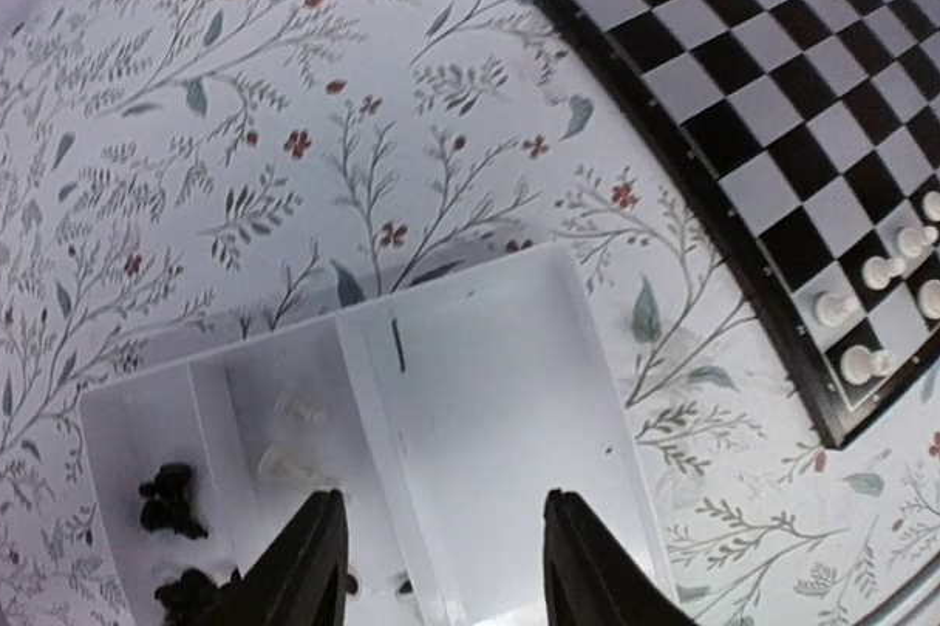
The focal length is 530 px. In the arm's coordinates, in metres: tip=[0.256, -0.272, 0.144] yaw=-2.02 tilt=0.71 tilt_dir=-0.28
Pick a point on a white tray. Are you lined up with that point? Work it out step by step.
White tray: pixel (449, 449)
Where the gripper would land if it went straight down: (490, 440)
Error right in the picture ≈ -0.019 m
Error up in the picture ≈ -0.004 m
Picture right, in the arm's axes = (cos(yaw), sin(yaw)) = (cos(-2.02), sin(-2.02)) = (-0.434, -0.901)
Picture up, in the arm's axes = (-sin(yaw), cos(yaw)) = (0.901, -0.434)
Move = error right · picture right + error up · picture up = -0.019 · (-0.434, -0.901) + (-0.004) · (0.901, -0.434) = (0.005, 0.019) m
Goal = tip + move = (0.256, -0.272) + (0.005, 0.019) = (0.261, -0.253) m
Distance to move = √(0.005² + 0.019²) = 0.01965 m
Lined up (within 0.02 m)? 0.01965 < 0.02, so yes
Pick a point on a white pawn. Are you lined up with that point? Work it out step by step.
White pawn: pixel (834, 308)
Where the gripper would land if it went straight down: (490, 440)
Error right in the picture ≈ 0.158 m
Error up in the picture ≈ 0.048 m
Picture right, in the arm's axes = (cos(yaw), sin(yaw)) = (cos(-2.02), sin(-2.02)) = (-0.434, -0.901)
Picture up, in the arm's axes = (-sin(yaw), cos(yaw)) = (0.901, -0.434)
Move = error right · picture right + error up · picture up = 0.158 · (-0.434, -0.901) + 0.048 · (0.901, -0.434) = (-0.025, -0.163) m
Goal = tip + move = (0.256, -0.272) + (-0.025, -0.163) = (0.231, -0.435) m
Distance to move = √((-0.025)² + (-0.163)²) = 0.165 m
Lined up (within 0.02 m)? 0.165 ≥ 0.02, so no
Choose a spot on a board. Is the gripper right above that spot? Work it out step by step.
Board: pixel (764, 37)
Where the gripper would land if it went straight down: (490, 440)
Error right in the picture ≈ 0.157 m
Error up in the picture ≈ 0.195 m
Picture right, in the arm's axes = (cos(yaw), sin(yaw)) = (cos(-2.02), sin(-2.02)) = (-0.434, -0.901)
Picture up, in the arm's axes = (-sin(yaw), cos(yaw)) = (0.901, -0.434)
Move = error right · picture right + error up · picture up = 0.157 · (-0.434, -0.901) + 0.195 · (0.901, -0.434) = (0.108, -0.226) m
Goal = tip + move = (0.256, -0.272) + (0.108, -0.226) = (0.364, -0.498) m
Distance to move = √(0.108² + (-0.226)²) = 0.250 m
Lined up (within 0.02 m)? 0.250 ≥ 0.02, so no
